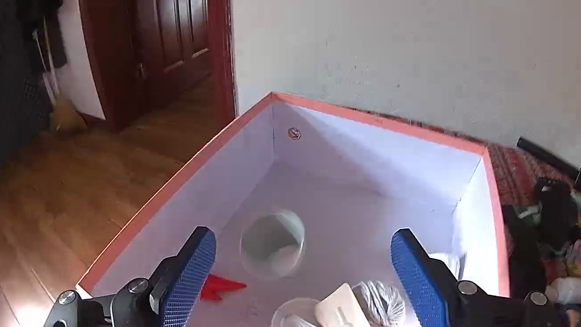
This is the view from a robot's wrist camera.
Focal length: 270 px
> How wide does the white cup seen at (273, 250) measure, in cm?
8.5 cm
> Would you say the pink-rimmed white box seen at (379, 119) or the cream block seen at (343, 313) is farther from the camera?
the pink-rimmed white box
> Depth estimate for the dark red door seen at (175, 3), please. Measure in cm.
138.7 cm
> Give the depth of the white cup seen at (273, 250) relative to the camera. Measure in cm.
33.0 cm
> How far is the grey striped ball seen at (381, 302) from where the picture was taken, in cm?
22.9 cm
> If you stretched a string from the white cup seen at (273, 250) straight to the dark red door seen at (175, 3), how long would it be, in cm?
168.6 cm
